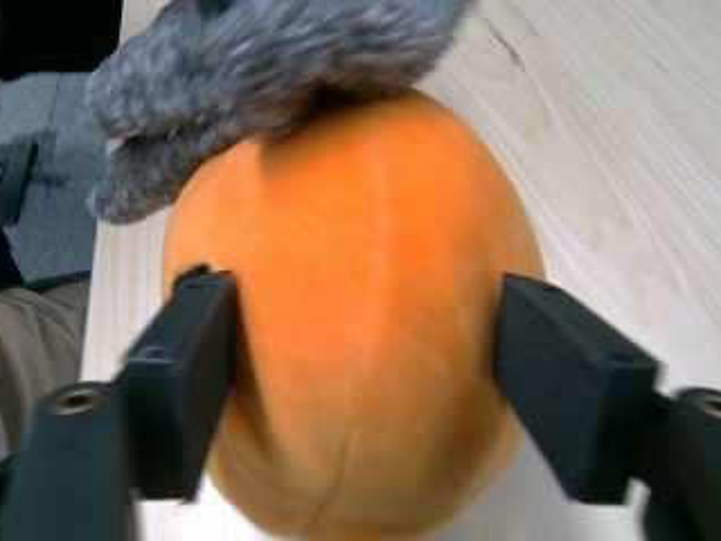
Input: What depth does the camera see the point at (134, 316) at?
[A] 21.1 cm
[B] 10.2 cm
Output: A
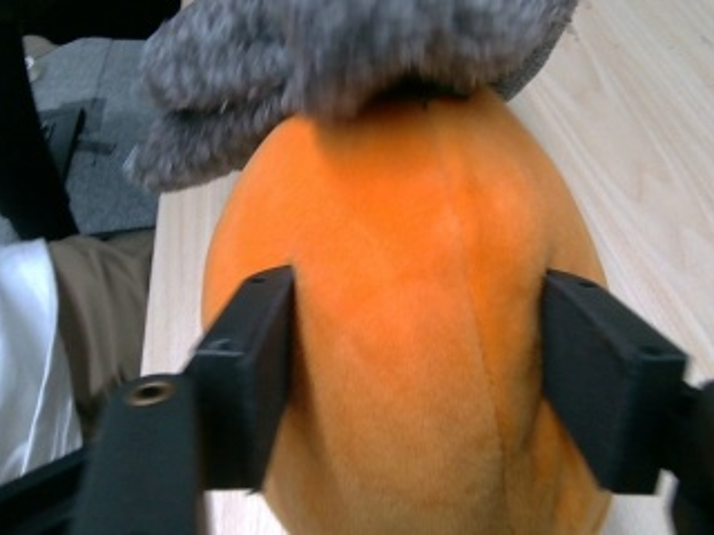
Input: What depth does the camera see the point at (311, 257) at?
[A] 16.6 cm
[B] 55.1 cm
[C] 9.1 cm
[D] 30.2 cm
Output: C
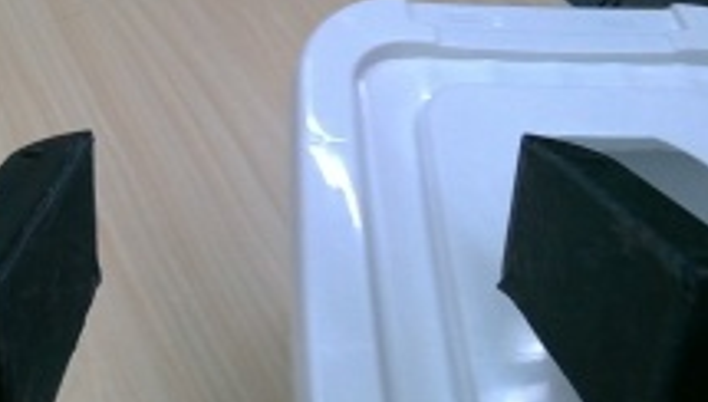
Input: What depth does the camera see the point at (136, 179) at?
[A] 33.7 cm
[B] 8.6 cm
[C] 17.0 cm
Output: A
